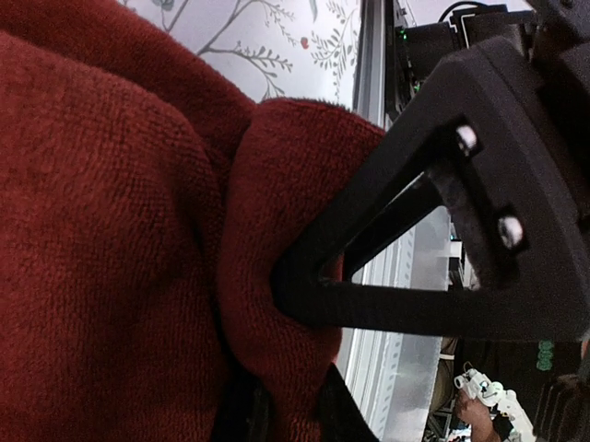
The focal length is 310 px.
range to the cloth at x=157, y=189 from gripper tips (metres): 0.07
